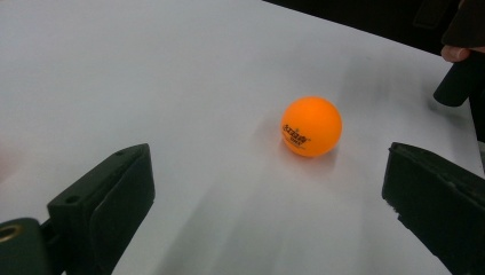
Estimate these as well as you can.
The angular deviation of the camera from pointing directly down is 44°.
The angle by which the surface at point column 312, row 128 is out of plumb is 42°.
